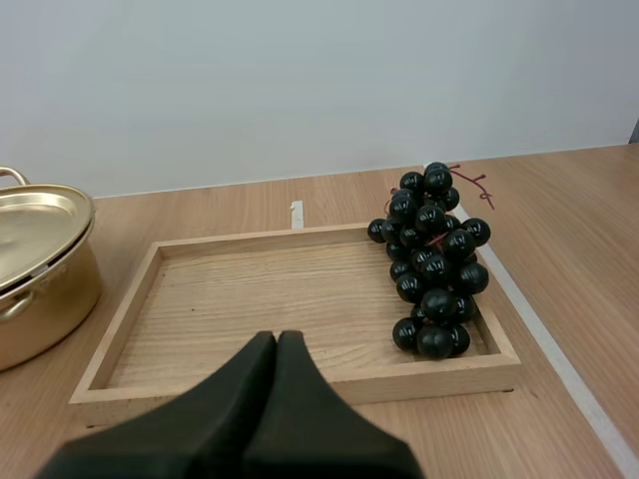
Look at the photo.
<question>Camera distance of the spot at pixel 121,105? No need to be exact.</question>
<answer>~42 cm</answer>
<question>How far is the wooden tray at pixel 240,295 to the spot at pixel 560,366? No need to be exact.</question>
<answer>~23 cm</answer>
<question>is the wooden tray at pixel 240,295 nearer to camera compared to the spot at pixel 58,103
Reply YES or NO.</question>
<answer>YES</answer>
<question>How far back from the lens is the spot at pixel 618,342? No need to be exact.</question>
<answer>~25 cm</answer>
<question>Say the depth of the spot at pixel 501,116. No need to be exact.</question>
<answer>~45 cm</answer>
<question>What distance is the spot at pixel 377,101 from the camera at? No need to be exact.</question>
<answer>~43 cm</answer>
